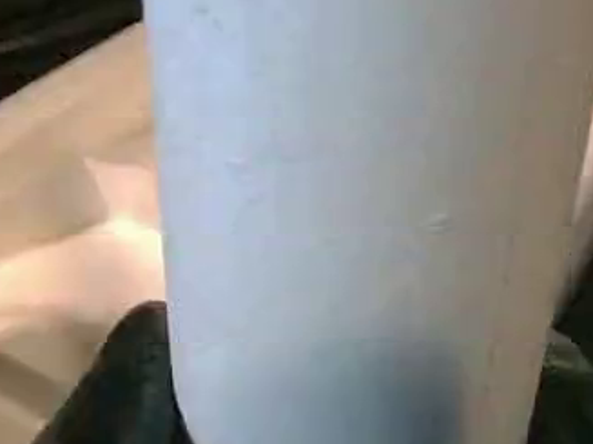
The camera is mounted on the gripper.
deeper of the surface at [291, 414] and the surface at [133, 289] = The surface at [133, 289]
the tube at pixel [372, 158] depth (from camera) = 0.060m
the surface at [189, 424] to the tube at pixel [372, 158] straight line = 0.037m
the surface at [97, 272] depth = 0.329m
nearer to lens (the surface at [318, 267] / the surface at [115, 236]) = The surface at [318, 267]
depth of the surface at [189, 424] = 0.076m
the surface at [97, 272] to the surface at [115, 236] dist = 0.030m
